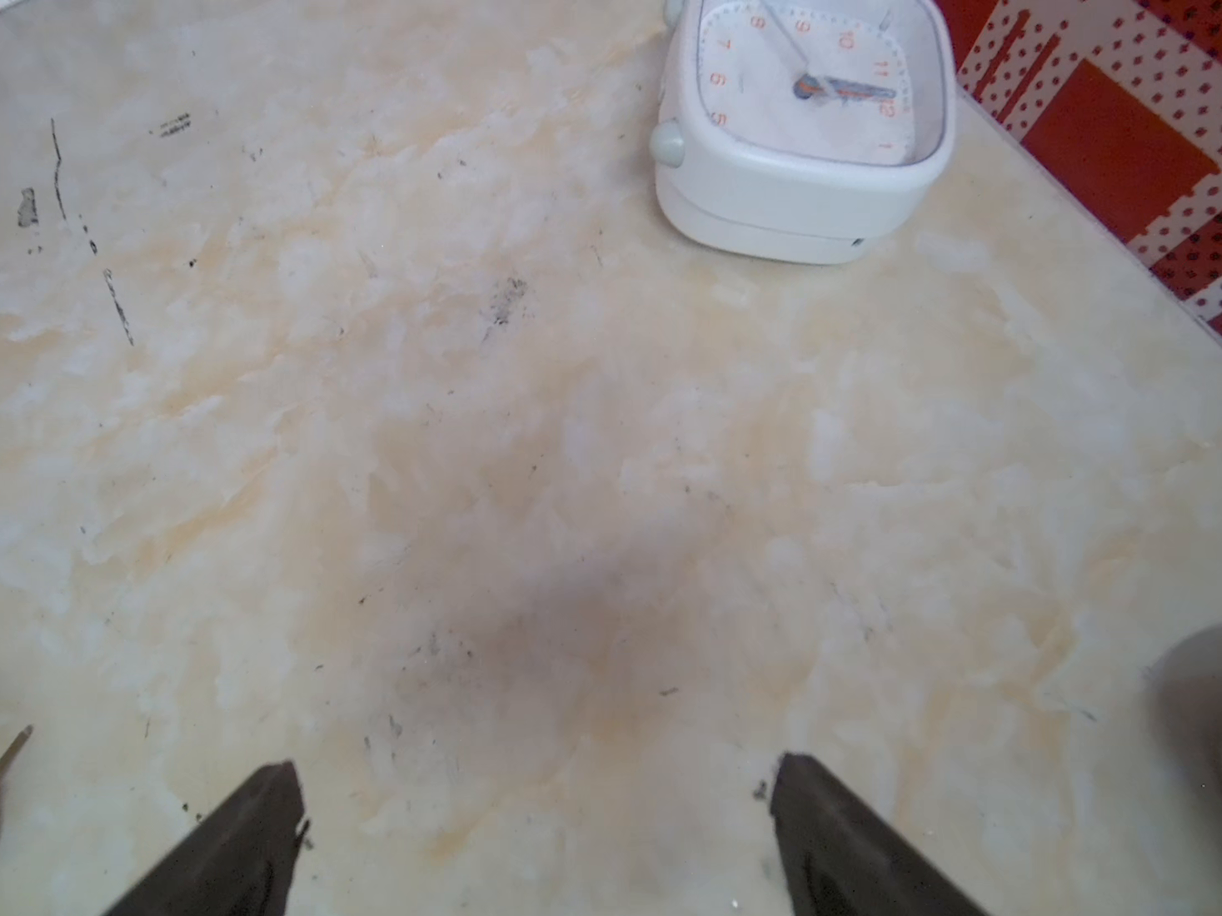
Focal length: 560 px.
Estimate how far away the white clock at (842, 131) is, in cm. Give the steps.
True size ≈ 9.3 cm
Opposite edges: (653, 131), (955, 131)
Size in the image = 955 - 653 = 302 px
Depth = focal length × true size / size in the image = 560 × 9.3 / 302 = 17.2 cm
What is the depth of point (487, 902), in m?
0.156
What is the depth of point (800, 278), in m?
0.207
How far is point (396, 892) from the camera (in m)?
0.159
